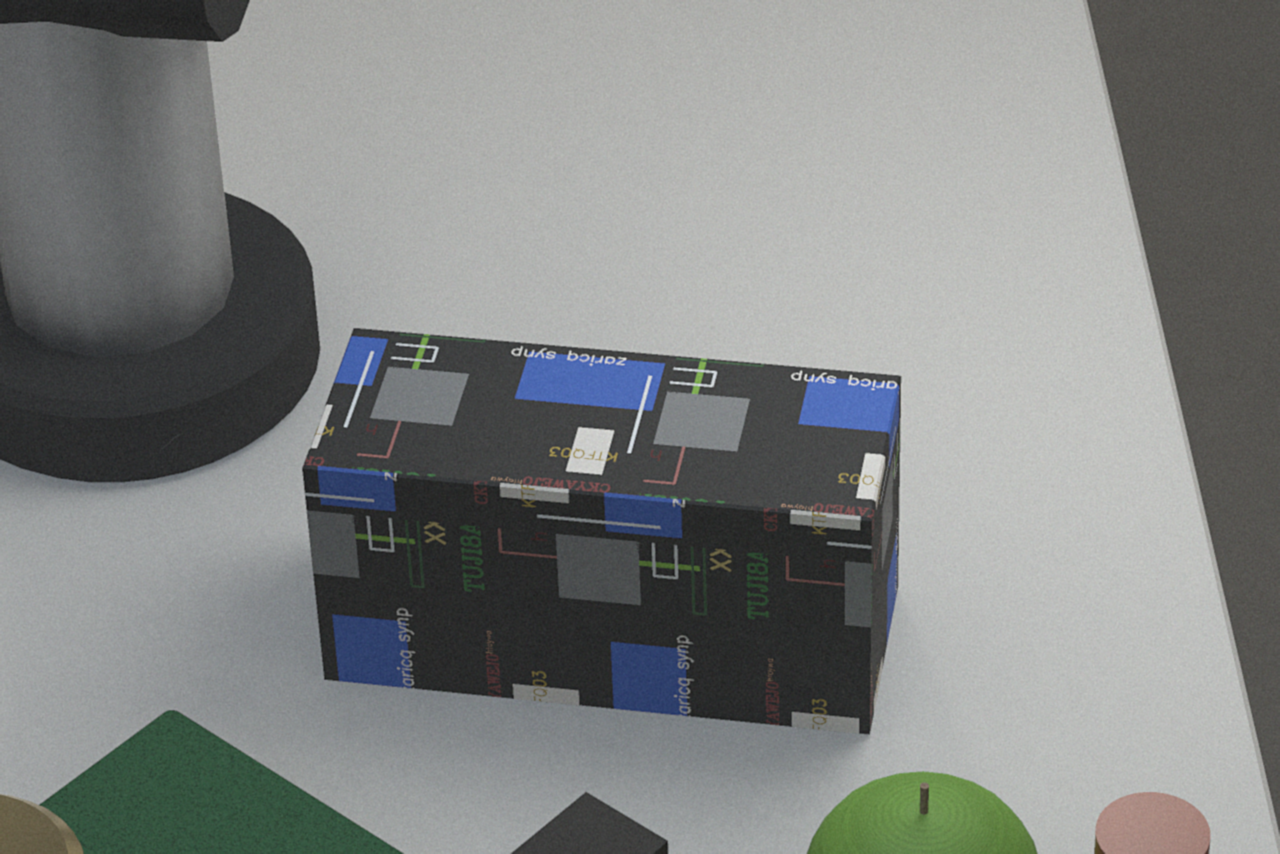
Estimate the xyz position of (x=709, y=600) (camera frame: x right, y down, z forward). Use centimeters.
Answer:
(2.1, 5.2, 125.5)

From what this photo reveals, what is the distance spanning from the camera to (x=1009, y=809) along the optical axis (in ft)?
3.870

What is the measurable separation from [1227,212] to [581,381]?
147.0cm

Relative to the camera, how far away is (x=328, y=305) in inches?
57.23

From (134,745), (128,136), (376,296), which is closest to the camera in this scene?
(134,745)

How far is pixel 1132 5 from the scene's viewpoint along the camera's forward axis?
287.3 cm

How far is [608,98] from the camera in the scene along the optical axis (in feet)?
5.070

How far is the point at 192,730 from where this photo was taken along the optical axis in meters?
1.249

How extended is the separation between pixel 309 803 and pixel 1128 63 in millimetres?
1690

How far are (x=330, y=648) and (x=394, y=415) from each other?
0.081 meters

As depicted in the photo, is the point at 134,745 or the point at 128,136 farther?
the point at 128,136

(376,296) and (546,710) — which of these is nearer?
(546,710)

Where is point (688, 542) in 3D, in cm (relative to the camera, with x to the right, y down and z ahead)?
(1.4, 3.4, 124.2)

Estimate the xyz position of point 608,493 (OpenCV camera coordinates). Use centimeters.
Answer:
(-0.9, 2.0, 123.6)

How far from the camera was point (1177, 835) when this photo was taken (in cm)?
108.9

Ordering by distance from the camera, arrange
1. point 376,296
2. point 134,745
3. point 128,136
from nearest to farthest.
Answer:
1. point 134,745
2. point 128,136
3. point 376,296

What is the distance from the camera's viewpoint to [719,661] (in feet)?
4.168

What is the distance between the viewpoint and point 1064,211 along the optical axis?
148.3 cm

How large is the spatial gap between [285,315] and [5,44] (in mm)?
144

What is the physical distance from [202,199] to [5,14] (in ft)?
0.347

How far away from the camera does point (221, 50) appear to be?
1577 mm

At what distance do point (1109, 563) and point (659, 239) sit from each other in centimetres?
22.9
